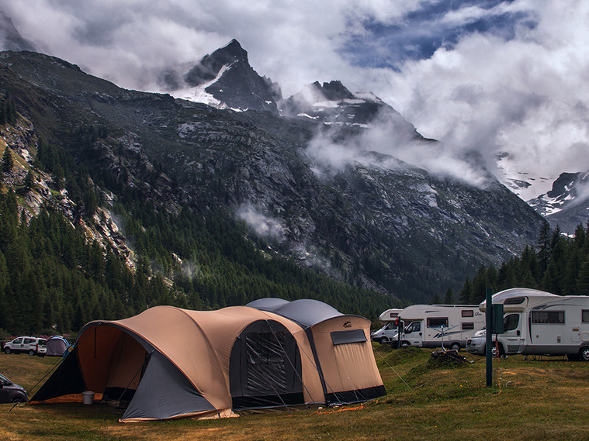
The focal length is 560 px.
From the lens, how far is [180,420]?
60.9 ft

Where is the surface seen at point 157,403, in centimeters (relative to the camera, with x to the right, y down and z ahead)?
(-459, 615, 1891)

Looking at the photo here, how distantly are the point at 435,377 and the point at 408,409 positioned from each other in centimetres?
724

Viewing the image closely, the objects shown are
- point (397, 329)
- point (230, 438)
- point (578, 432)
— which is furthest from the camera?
point (397, 329)

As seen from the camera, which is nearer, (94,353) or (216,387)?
(216,387)

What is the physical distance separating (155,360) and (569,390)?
1410cm

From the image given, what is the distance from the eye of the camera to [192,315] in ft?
71.4

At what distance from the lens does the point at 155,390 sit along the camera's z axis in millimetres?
19189

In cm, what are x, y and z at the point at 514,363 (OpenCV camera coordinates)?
(1129, 735, 2903)

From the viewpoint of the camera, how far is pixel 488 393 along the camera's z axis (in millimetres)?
19168

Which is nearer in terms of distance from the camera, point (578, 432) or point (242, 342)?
point (578, 432)

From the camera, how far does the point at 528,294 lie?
1284 inches

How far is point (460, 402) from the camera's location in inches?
709

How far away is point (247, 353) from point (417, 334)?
102 ft

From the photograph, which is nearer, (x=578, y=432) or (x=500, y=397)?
(x=578, y=432)

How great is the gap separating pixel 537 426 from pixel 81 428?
12952 millimetres

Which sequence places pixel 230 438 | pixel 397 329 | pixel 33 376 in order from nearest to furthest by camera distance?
1. pixel 230 438
2. pixel 33 376
3. pixel 397 329

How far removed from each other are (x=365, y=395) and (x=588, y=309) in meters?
16.1

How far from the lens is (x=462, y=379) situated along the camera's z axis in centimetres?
2274

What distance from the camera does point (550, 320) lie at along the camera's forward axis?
3211 centimetres

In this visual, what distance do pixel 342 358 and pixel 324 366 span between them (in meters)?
1.04

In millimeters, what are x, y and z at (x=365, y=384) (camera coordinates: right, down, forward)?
(3029, 6959, 23957)

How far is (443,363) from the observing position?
1107 inches
